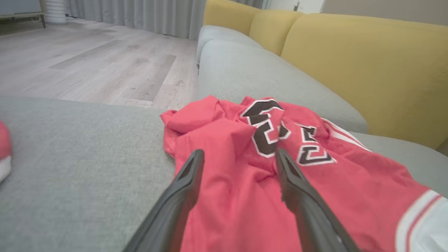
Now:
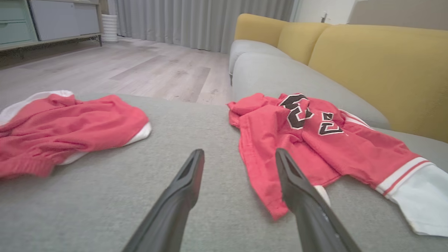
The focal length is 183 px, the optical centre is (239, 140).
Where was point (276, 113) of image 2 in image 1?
[233, 135]
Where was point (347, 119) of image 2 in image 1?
[333, 133]
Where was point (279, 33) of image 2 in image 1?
[250, 20]
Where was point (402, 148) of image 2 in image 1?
[405, 177]
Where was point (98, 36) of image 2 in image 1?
[40, 16]
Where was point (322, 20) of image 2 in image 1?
[294, 9]
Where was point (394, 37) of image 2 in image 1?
[370, 28]
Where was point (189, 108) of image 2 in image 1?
[108, 119]
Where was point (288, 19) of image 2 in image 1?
[260, 6]
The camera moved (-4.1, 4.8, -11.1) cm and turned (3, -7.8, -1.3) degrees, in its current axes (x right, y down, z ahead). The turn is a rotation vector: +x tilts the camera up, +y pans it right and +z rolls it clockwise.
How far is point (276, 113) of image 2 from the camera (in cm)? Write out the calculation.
Same point in image 1: (233, 135)
Lens distortion: small
With the camera's turn undone = (233, 135) rotated by (-3, 7.8, 1.3) degrees = (258, 145)
Disparity in y = 145 - 113 = 32 px
Pixels from centre = 145 - 140 = 5 px
Depth = (focal length * move down - pixels from centre * move ahead) / disparity = (183 * 4.8 - 5 * (-11.1)) / 32 = (878.4 - (-55.5)) / 32 = 933.9 / 32 = 29.2 cm
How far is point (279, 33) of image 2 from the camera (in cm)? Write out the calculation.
Same point in image 1: (250, 20)
Lens distortion: small
With the camera's turn undone = (250, 20) rotated by (-3, 7.8, 1.3) degrees = (277, 32)
Disparity in x = 277 - 279 = -2 px, too small to triangulate
Depth: about 252.6 cm
